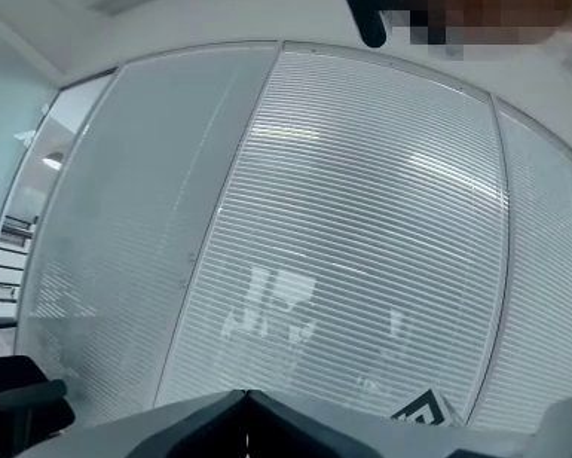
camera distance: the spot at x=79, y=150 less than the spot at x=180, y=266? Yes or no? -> No
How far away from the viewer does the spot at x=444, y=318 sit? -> Maybe 64.6 centimeters.
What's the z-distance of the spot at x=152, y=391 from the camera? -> It's about 58.6 centimeters away.
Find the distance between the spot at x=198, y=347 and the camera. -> 64.6 centimeters or so.
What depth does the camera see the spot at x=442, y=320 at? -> 64.5 centimeters or so.
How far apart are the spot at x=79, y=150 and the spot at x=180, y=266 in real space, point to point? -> 112.6 centimeters
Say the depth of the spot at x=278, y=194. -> Depth: 81.9 centimeters.
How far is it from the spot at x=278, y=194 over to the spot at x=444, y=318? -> Estimated: 70.2 centimeters.
